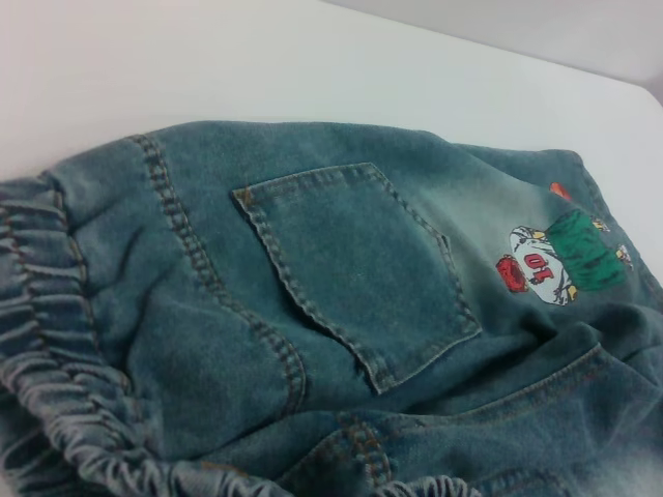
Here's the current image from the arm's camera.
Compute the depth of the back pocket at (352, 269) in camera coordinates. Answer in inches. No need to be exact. 12 inches.
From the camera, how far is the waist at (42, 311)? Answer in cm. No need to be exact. 21 centimeters.
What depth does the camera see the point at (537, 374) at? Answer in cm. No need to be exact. 31 centimeters.
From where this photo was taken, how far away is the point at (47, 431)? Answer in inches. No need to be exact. 7 inches.
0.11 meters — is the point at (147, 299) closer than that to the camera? No.
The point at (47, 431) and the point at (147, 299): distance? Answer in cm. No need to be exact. 6 centimeters.
